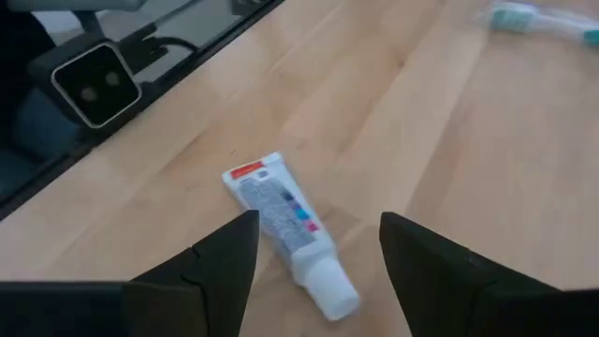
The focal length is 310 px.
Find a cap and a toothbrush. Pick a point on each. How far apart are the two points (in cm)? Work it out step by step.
Cap: at (329, 286), depth ≈ 11.8 cm
Toothbrush: at (520, 18), depth ≈ 24.1 cm
Gap in the image plane ≈ 23.5 cm
Depth gap = 24.1 - 11.8 = 12.3 cm
Straight-line distance = √(gap in the image plane² + depth gap²) = √(23.5² + 12.3²) = 26.5 cm
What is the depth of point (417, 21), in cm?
26.7
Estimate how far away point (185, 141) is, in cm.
19.8
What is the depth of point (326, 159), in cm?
18.0
